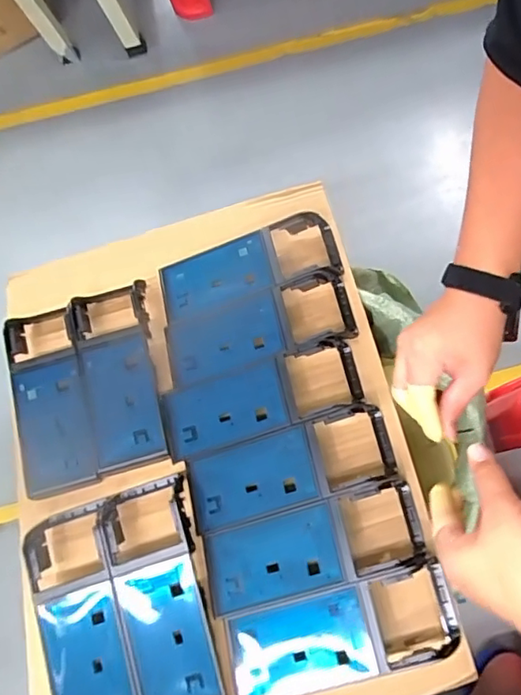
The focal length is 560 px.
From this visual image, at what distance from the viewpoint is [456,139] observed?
1.093 metres

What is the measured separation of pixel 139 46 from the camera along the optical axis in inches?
51.46

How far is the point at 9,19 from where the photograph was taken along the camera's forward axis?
133.8cm

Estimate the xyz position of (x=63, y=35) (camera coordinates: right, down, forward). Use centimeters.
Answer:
(-43.5, -71.0, 128.6)

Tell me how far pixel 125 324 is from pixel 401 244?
0.594 metres

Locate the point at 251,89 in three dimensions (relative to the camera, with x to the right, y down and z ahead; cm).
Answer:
(-1.6, -57.9, 121.1)

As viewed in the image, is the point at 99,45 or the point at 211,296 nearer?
the point at 211,296

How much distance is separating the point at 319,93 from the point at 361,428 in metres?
0.896

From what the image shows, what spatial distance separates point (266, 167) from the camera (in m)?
1.201

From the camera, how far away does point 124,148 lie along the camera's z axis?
1.191m

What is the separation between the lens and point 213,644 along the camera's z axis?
0.555 meters

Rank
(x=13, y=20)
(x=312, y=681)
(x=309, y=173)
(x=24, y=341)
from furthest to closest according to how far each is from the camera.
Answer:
(x=13, y=20)
(x=309, y=173)
(x=24, y=341)
(x=312, y=681)

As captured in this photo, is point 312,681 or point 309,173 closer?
point 312,681

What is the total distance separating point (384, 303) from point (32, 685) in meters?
0.495

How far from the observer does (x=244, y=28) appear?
1.409m

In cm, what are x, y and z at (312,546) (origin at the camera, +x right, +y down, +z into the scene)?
(5.3, 18.3, 53.8)

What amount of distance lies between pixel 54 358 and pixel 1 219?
79.5cm

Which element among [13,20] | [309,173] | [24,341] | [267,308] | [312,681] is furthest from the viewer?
[13,20]

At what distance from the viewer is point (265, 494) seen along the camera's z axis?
0.567 metres

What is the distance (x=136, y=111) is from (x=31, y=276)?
0.647 metres

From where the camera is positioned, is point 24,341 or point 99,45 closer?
point 24,341

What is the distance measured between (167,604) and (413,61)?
44.87 inches

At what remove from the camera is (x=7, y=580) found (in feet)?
3.557
